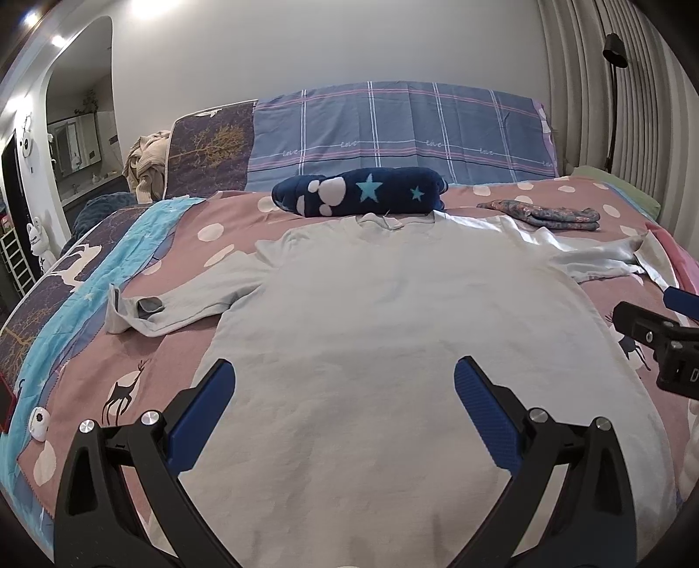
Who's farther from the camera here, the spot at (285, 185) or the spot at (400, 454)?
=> the spot at (285, 185)
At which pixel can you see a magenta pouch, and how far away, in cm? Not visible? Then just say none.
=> none
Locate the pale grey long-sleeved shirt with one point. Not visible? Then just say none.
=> (393, 332)
